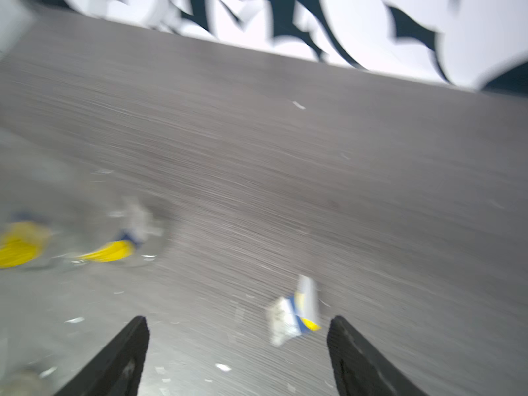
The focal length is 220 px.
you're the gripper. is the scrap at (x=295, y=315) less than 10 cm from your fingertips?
No.

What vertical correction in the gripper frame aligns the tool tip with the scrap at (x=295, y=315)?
Down: 15.6 cm.

